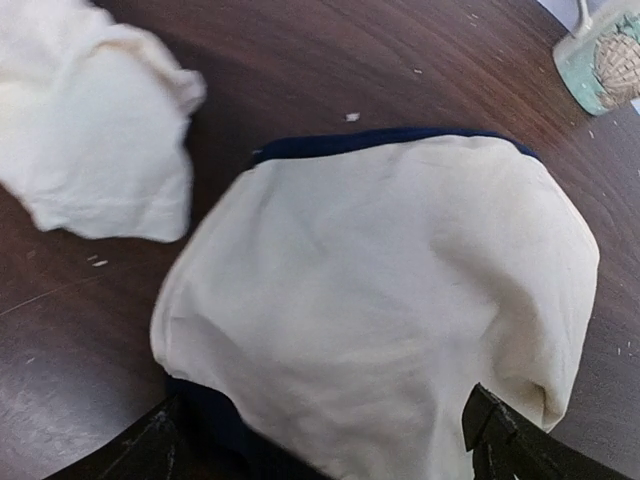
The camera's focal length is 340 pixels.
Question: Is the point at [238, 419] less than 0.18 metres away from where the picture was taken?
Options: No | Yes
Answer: Yes

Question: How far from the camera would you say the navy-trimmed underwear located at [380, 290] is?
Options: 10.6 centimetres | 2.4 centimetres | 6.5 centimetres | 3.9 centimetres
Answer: 10.6 centimetres

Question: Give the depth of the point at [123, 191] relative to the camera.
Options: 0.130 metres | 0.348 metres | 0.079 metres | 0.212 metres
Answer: 0.079 metres

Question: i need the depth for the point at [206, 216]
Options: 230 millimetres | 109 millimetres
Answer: 109 millimetres

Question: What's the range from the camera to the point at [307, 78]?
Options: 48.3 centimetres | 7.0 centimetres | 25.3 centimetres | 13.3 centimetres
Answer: 13.3 centimetres

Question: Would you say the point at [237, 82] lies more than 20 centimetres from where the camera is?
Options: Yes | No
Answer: No

